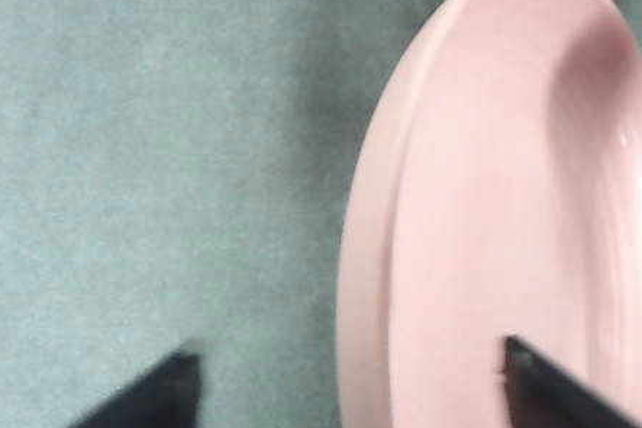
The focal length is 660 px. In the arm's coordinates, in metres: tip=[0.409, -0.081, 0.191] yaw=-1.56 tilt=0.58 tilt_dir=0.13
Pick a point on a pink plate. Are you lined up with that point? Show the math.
Pink plate: at (513, 203)
Going straight down, the gripper lands at: (358, 359)
Offset right in the image ≈ 0.046 m
Offset up in the image ≈ 0.049 m
Image right, in the arm's axes = (cos(yaw), sin(yaw)) = (cos(-1.56), sin(-1.56)) = (0.011, -1.000)
Image up, in the arm's axes = (-sin(yaw), cos(yaw)) = (1.000, 0.011)
Move = offset right * image right + offset up * image up = 0.046 * (0.011, -1.000) + 0.049 * (1.000, 0.011) = (0.050, -0.045) m
New position = tip + move = (0.409, -0.081) + (0.050, -0.045) = (0.459, -0.126) m
Length of the move = sqrt(0.050^2 + (-0.045)^2) = 0.067 m
Lined up (within 0.02 m)? 0.067 >= 0.02, so no
